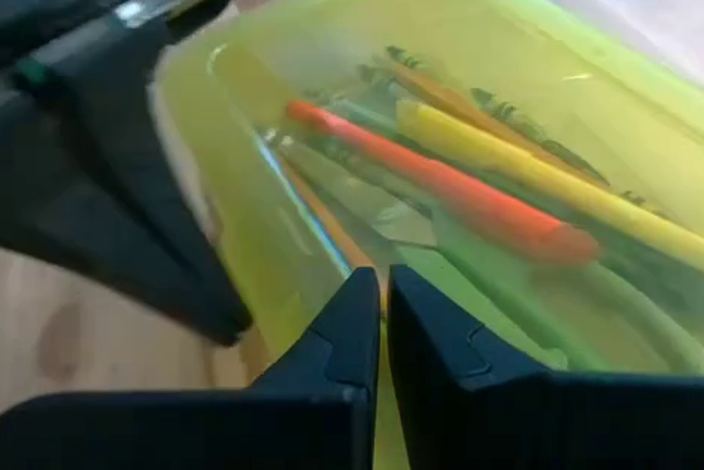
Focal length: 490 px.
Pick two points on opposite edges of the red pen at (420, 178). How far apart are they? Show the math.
True size ≈ 13.3 cm
Endpoints: (288, 115), (590, 260)
Size in pixels = √((590 - 288)² + (260 - 115)²) = 335 px
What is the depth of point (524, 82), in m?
0.222
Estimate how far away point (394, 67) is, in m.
0.232
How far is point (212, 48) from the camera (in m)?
0.244
